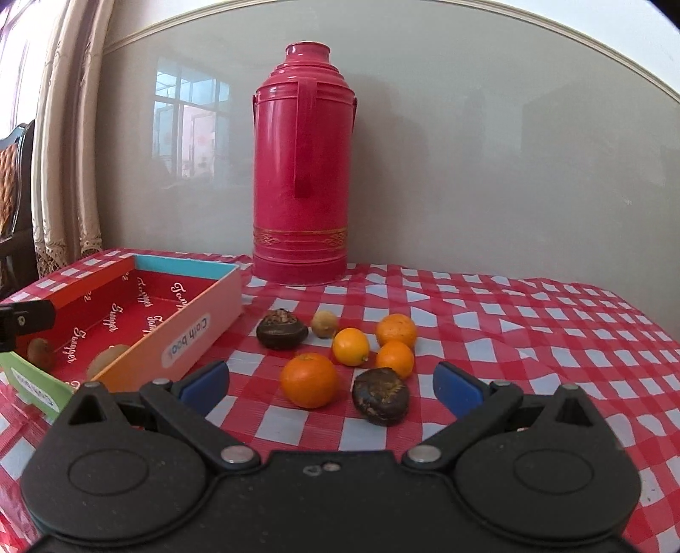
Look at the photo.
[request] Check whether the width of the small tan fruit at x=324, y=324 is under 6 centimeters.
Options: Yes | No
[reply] Yes
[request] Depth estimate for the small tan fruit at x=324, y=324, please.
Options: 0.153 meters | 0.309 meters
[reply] 0.309 meters
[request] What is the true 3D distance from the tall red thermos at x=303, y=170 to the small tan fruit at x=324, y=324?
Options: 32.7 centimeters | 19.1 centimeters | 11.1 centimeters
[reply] 19.1 centimeters
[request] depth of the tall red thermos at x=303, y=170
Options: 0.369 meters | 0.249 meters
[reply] 0.369 meters
